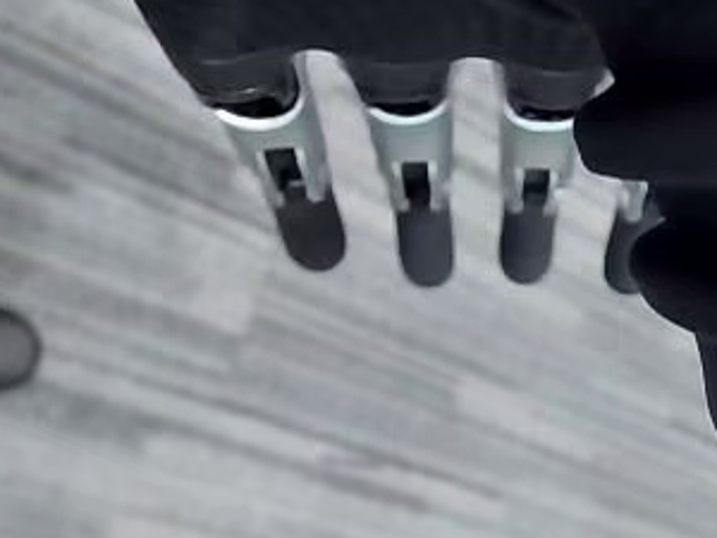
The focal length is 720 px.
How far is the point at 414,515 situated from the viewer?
0.650 m

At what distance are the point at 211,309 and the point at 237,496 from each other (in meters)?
0.157

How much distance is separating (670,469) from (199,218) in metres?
0.535

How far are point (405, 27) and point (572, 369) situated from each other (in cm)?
63.9

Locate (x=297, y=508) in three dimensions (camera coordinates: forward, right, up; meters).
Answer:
(0.625, -0.055, -0.209)

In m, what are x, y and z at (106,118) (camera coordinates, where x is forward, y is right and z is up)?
(0.627, -0.185, 0.107)

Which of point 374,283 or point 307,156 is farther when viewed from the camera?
point 374,283

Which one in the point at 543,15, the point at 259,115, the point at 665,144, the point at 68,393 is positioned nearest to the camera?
the point at 665,144

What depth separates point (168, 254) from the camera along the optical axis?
624mm

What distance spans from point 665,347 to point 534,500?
22.0 cm

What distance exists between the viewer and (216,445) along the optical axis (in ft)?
2.017

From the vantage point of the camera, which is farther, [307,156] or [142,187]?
[142,187]

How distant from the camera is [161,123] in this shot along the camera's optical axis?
634 mm

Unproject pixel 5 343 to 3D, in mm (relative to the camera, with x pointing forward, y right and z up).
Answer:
(592, -257, -60)

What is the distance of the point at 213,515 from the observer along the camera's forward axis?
60.8 cm

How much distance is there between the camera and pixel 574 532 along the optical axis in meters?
0.693

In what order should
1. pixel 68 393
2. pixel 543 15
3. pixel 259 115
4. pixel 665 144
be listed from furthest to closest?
1. pixel 68 393
2. pixel 259 115
3. pixel 543 15
4. pixel 665 144

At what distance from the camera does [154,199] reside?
626 mm

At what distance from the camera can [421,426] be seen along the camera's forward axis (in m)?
0.659

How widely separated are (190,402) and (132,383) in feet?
0.146

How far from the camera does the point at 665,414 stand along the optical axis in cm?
72.8

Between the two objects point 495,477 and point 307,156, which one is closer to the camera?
point 307,156

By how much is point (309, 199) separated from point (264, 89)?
0.035m
